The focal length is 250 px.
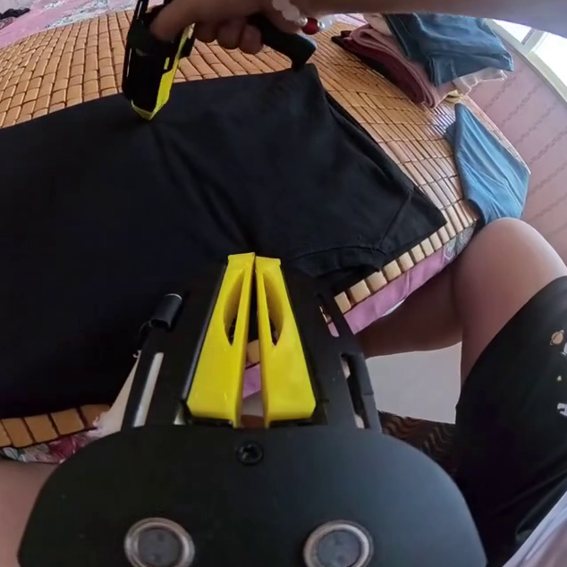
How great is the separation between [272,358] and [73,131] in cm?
28.5

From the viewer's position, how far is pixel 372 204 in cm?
24.6

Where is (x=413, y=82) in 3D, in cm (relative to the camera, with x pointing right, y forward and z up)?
(28.5, 38.0, 40.2)

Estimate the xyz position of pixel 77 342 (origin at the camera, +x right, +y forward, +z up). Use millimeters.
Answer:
(-132, 128, -43)

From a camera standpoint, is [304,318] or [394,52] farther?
[394,52]

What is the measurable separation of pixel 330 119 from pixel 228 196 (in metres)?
0.196

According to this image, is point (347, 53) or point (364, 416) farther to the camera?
point (347, 53)

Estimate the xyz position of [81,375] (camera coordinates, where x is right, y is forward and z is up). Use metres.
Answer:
(-0.126, 0.124, -0.063)

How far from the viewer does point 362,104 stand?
13.12 inches

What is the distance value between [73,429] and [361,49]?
0.762 metres

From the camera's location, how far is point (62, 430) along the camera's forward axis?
0.111 meters

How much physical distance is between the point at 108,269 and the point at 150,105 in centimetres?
15.5

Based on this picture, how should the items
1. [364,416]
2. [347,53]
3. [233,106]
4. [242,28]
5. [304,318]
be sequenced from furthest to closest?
[347,53] → [233,106] → [242,28] → [304,318] → [364,416]

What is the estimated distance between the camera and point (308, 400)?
0.067 meters

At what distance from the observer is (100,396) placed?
0.413 feet

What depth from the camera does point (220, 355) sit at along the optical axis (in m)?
0.075

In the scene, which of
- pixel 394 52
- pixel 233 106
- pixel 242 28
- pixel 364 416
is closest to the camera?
pixel 364 416

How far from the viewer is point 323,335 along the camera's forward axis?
3.32 inches

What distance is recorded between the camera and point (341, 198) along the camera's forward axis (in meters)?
0.235

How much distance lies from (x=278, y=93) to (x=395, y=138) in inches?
7.36

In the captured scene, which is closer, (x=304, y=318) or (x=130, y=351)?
(x=304, y=318)

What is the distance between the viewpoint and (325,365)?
76 mm

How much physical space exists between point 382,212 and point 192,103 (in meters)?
0.241
